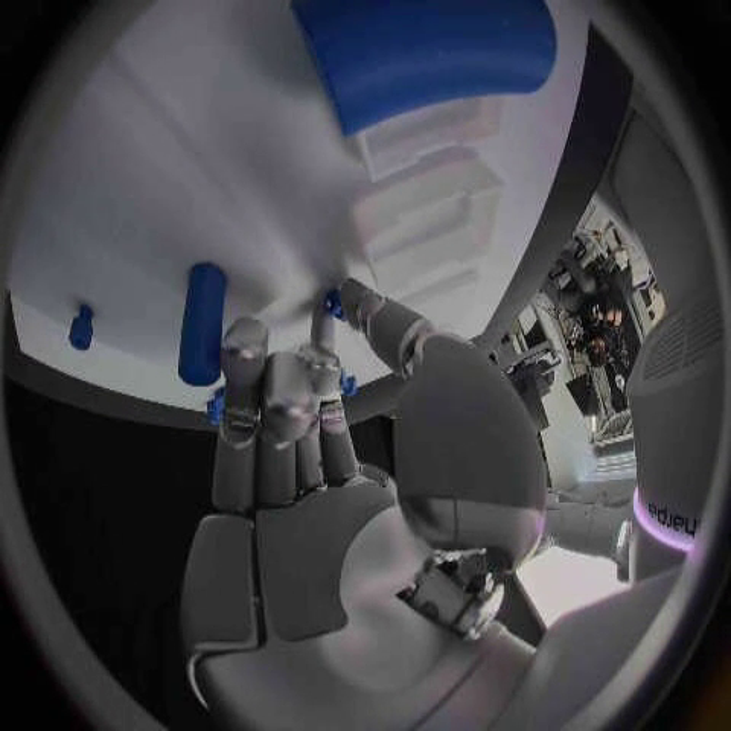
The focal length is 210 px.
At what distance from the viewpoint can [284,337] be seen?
0.498 feet

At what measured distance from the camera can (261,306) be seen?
0.114m

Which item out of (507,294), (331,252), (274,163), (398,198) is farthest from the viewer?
(507,294)

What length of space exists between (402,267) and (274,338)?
102 millimetres

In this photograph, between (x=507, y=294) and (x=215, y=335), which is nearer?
(x=215, y=335)

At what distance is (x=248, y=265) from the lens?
0.086m

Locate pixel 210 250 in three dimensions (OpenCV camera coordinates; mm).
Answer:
(-64, -39, 69)

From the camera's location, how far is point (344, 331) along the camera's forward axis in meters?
0.171

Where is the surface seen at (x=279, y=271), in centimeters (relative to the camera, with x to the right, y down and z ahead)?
(-4.2, -3.8, 9.8)

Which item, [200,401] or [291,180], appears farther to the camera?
[200,401]

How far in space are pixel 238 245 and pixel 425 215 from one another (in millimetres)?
91

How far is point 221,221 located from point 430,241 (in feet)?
0.343

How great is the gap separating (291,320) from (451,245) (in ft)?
0.361

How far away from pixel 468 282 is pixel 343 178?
12.0cm

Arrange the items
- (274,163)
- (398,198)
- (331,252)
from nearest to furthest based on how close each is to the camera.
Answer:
(274,163), (398,198), (331,252)

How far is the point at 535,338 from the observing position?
106.5cm

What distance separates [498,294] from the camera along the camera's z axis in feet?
0.600

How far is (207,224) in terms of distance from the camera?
0.197 feet

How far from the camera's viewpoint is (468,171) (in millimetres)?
67

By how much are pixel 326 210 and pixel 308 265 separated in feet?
0.096

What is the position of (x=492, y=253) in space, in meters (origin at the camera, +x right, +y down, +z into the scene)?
(0.100, -0.067, 0.128)

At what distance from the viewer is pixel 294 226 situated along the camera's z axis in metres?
0.079

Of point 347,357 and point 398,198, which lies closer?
point 398,198
